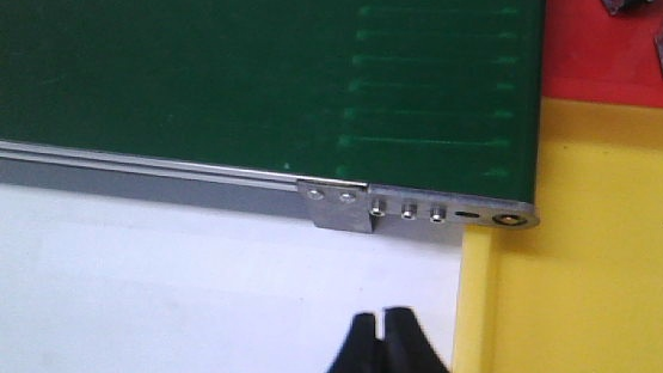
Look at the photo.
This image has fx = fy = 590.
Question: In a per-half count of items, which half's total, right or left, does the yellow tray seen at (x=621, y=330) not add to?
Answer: left

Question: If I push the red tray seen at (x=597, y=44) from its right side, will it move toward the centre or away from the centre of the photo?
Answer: toward the centre

